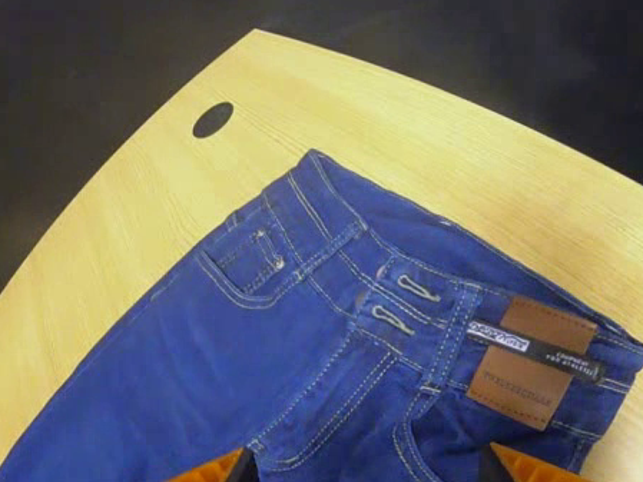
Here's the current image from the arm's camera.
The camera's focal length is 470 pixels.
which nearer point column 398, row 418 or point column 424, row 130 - Point column 398, row 418
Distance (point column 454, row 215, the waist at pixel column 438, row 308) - 93 millimeters
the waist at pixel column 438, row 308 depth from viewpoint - 223 millimeters
